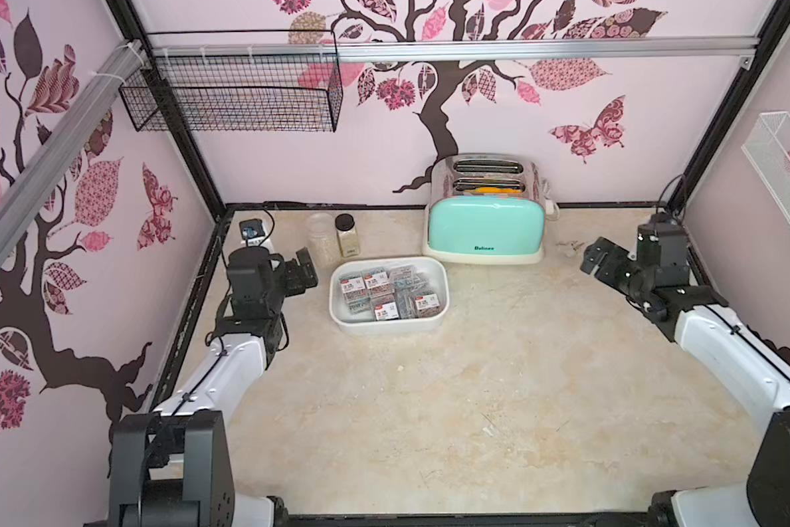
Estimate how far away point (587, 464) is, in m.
0.837
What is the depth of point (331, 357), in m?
0.988
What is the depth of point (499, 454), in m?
0.850
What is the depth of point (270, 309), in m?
0.714
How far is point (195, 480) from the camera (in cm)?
43.1
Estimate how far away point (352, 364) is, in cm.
96.1
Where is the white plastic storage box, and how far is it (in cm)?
(384, 295), 101.4 cm
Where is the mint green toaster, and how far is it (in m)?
(487, 208), 0.995 m
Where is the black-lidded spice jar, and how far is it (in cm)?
(348, 246), 109.8 cm
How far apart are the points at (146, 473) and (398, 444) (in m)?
0.469
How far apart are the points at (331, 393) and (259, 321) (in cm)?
31.2
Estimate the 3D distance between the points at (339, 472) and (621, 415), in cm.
52.3
